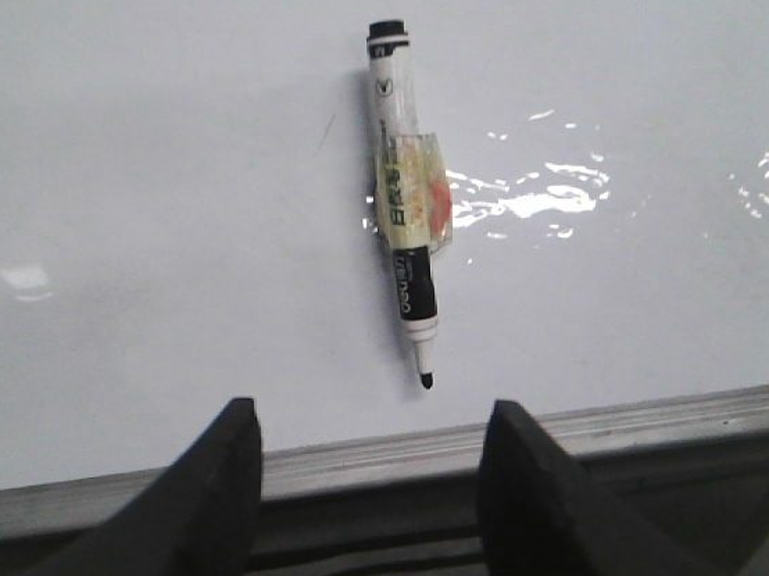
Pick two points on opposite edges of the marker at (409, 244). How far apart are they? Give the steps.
Actual size ≈ 13.6 cm
Endpoints: (384, 21), (426, 387)
Size in the image = √((426 - 384)² + (387 - 21)²) = 368 px
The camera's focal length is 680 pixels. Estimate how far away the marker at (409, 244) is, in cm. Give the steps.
Depth = focal length × actual size / size in the image = 680 × 13.6 / 368 = 25.1 cm
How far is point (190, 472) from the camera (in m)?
0.087
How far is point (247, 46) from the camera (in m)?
0.263
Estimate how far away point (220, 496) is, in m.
0.089
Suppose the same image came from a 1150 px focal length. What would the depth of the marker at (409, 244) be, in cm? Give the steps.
Depth = focal length × actual size / size in the image = 1150 × 13.6 / 368 = 42.5 cm
